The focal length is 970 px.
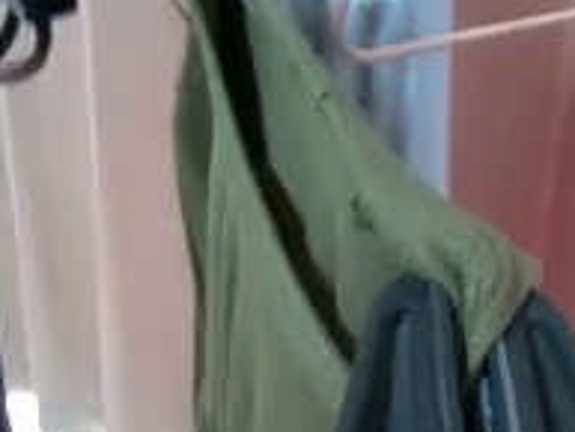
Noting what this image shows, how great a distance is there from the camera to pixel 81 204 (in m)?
1.08

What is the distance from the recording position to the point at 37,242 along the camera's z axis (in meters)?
1.11

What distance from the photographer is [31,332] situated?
117.4cm

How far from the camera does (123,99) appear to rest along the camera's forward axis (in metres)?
0.95

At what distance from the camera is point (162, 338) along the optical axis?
1.08m

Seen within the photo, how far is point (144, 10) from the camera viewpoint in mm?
903

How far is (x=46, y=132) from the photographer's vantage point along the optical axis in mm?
1043

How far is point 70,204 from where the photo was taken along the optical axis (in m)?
1.09
